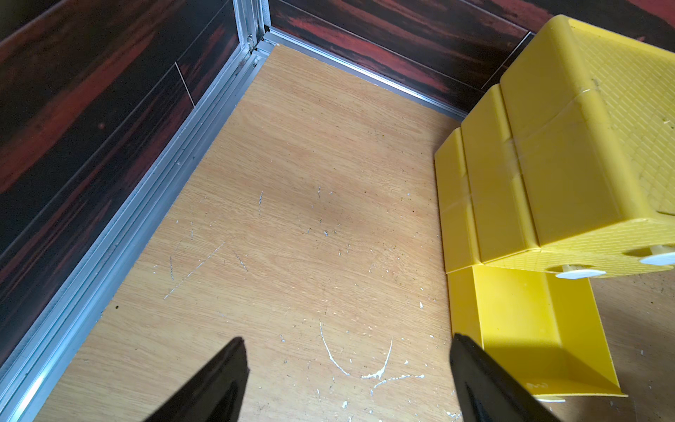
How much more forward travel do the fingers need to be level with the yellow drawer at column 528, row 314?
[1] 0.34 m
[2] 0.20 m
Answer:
2
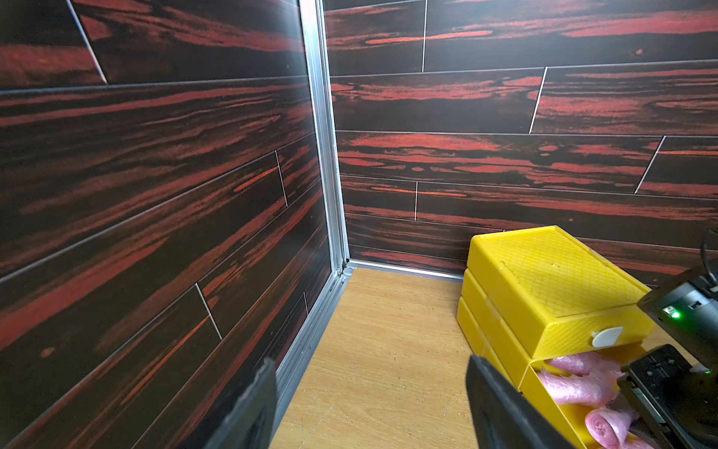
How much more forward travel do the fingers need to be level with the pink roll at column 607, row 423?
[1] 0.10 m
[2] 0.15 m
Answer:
1
